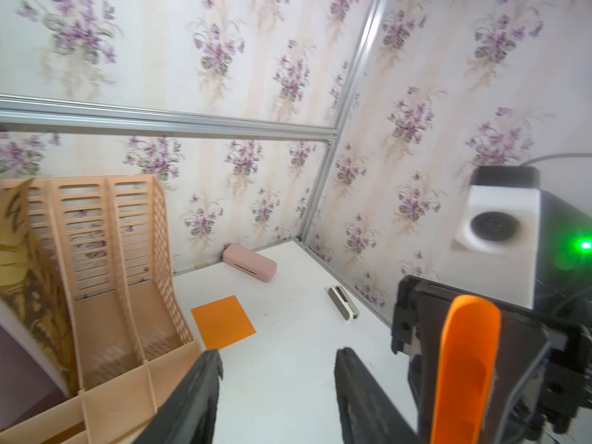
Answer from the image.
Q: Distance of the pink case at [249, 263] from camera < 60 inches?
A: yep
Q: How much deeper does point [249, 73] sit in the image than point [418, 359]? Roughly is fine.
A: 16 inches
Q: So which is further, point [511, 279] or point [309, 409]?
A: point [309, 409]
